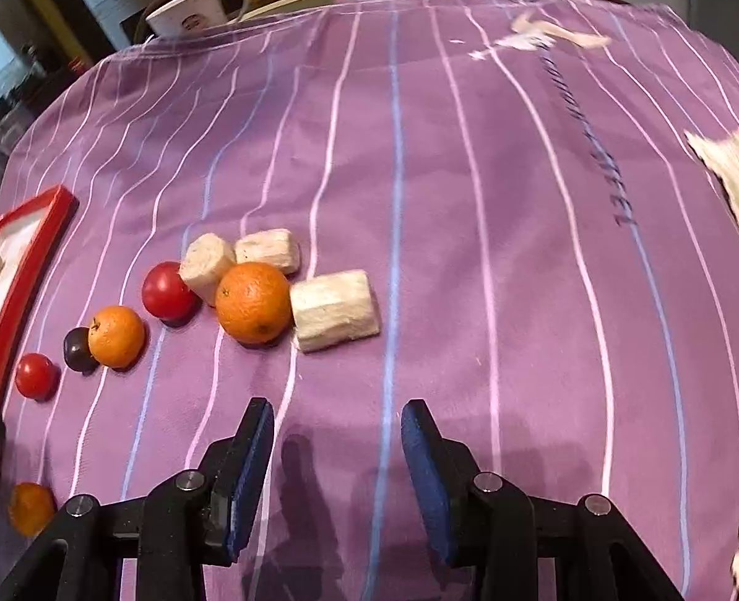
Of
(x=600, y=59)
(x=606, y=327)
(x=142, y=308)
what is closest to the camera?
(x=606, y=327)

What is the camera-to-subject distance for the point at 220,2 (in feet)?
1.208

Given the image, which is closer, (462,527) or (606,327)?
(462,527)

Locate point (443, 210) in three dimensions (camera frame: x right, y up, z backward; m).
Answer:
(0.038, 0.046, -0.188)

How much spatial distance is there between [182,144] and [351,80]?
0.155m

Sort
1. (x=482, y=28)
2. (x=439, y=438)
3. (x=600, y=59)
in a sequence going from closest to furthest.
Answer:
(x=439, y=438) < (x=600, y=59) < (x=482, y=28)

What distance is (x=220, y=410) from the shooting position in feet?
0.514

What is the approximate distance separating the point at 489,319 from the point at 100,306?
0.236 metres

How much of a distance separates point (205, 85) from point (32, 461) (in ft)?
1.310

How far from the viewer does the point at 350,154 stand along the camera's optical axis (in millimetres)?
223

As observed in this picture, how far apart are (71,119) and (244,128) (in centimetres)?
33.8

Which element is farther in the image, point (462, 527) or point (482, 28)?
point (482, 28)

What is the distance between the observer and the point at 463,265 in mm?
168

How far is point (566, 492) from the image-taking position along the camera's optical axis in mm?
114

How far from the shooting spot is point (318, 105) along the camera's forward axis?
0.818ft

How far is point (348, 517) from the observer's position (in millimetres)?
124

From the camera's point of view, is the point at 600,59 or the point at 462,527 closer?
the point at 462,527

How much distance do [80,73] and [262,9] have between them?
371 mm

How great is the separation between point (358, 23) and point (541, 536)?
45.3 cm

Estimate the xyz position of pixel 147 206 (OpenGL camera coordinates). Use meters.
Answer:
(-0.161, 0.071, -0.239)

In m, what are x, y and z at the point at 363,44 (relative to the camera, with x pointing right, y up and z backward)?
(0.000, 0.252, -0.315)

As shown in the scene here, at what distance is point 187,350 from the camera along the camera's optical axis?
17.7 centimetres

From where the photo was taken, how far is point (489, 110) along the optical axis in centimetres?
22.0
